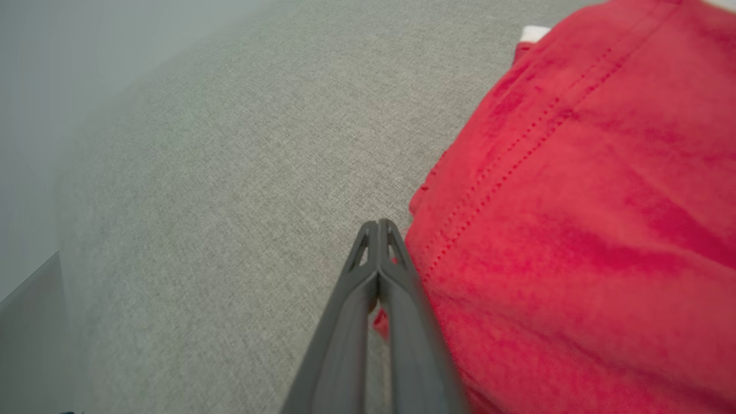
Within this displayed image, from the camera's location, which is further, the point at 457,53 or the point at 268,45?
the point at 268,45

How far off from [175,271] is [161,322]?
0.082 feet

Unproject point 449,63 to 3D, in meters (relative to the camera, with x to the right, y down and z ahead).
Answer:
(0.051, -0.088, 0.172)

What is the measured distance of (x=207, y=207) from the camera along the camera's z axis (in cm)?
15.7

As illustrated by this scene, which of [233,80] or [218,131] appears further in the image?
[233,80]

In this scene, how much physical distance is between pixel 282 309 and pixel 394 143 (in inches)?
3.63

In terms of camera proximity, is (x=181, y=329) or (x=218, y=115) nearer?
(x=181, y=329)

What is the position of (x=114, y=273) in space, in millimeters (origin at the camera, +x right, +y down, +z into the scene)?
(-144, 38, 157)

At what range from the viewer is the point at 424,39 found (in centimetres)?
19.8

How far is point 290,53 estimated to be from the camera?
0.782 feet

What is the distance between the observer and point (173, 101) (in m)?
0.247

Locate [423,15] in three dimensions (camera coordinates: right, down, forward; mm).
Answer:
(46, -152, 222)

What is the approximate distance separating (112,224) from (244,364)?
0.150 m

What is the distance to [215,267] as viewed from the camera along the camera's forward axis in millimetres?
134

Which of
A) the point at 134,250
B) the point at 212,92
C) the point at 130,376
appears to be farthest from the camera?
the point at 212,92

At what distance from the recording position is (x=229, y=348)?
0.111 meters

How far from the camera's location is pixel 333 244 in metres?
0.120

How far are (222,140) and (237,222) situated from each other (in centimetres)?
7.5

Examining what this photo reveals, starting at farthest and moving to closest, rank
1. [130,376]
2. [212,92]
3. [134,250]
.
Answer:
[212,92] → [134,250] → [130,376]

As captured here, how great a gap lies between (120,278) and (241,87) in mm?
157

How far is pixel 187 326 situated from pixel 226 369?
0.102ft

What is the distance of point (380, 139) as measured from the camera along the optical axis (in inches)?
5.80

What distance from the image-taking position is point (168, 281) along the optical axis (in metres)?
0.139
